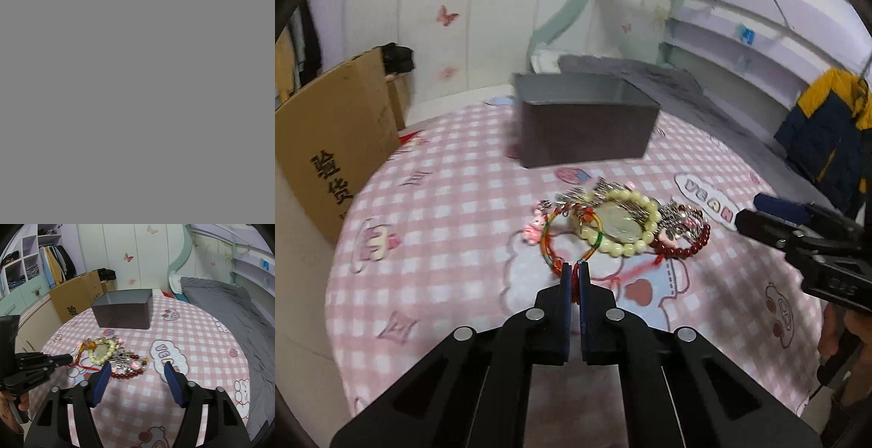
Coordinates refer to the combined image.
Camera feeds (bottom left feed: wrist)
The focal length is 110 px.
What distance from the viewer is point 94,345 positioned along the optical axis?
0.694 feet

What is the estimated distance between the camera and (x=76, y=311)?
84.0 cm

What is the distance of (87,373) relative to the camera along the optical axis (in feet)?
0.573

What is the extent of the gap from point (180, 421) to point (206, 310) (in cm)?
77.8

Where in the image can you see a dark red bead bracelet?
(130, 374)

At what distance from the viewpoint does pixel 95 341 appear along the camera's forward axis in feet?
0.757

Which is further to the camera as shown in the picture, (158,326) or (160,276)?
(160,276)

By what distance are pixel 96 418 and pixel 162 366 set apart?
0.137 m

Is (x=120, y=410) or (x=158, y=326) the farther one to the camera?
(x=158, y=326)

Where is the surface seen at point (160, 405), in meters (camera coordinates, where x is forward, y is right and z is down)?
(0.122, 0.033, 0.095)

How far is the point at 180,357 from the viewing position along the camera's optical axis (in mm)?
177

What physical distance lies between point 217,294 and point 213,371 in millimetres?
1074

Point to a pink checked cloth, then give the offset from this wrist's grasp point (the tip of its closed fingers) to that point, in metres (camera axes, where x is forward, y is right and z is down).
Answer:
(197,330), offset (0.092, 0.141, -0.049)

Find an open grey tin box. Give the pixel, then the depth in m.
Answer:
[124,310], 0.223 m

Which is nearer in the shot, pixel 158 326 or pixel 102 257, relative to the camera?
pixel 158 326

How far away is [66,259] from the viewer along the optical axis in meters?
0.837

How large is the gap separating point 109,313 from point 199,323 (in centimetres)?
22.8

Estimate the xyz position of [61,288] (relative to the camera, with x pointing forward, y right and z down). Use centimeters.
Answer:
(66.6, -64.1, -40.7)

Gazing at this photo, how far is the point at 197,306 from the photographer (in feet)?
2.409

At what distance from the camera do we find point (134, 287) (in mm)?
1366
